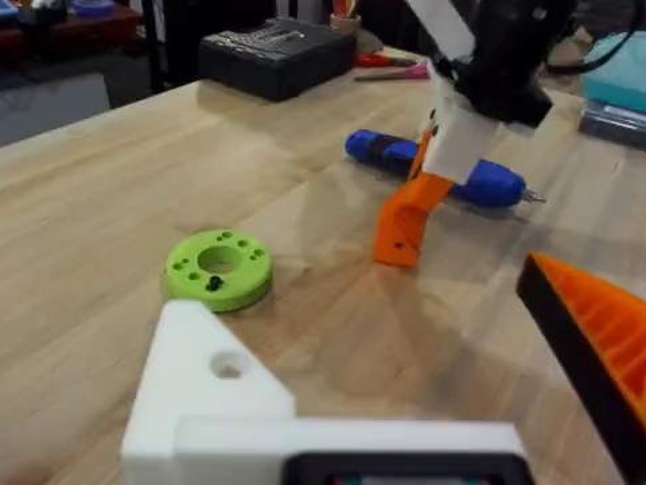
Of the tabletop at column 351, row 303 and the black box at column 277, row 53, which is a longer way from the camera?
the black box

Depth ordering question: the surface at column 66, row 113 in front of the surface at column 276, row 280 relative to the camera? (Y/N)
N

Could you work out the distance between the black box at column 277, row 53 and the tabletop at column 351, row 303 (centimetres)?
around 47.3cm

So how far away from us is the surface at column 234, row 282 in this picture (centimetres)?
around 38.9cm

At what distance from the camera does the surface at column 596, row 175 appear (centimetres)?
around 63.6cm

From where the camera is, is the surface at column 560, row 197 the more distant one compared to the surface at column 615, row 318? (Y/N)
Y

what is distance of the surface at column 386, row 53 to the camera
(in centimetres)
around 97.2cm

